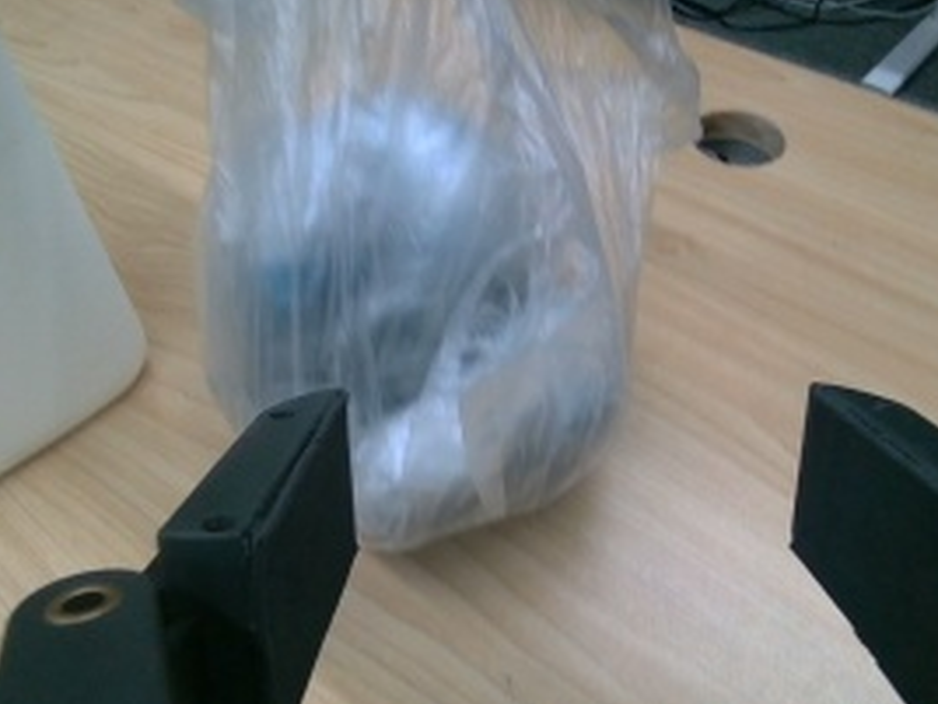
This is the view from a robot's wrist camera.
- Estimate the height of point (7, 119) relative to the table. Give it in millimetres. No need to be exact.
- Approx. 117 mm
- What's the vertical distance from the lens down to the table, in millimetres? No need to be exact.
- Approx. 237 mm
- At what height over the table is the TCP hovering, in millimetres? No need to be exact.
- Approx. 143 mm
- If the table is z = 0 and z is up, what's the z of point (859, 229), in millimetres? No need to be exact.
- Approx. 0 mm
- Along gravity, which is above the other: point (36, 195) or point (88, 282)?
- Point (36, 195)
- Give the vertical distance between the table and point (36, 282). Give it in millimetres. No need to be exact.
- Approx. 69 mm
